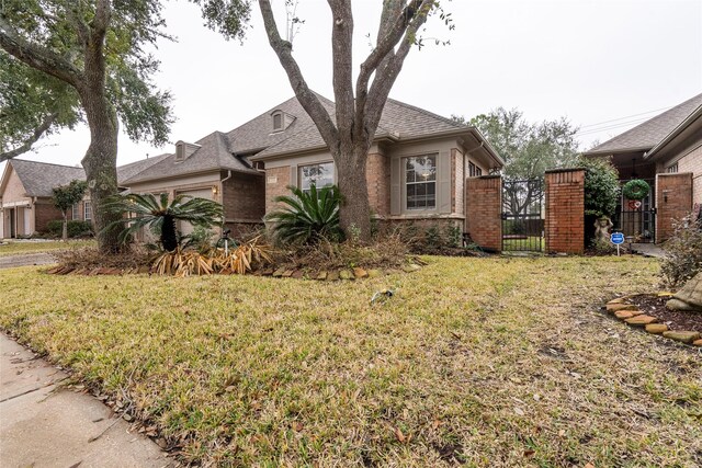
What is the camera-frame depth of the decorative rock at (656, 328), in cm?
246.5
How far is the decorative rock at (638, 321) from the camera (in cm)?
261.7
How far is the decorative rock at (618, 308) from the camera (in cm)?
297.1
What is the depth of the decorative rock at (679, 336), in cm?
228.9
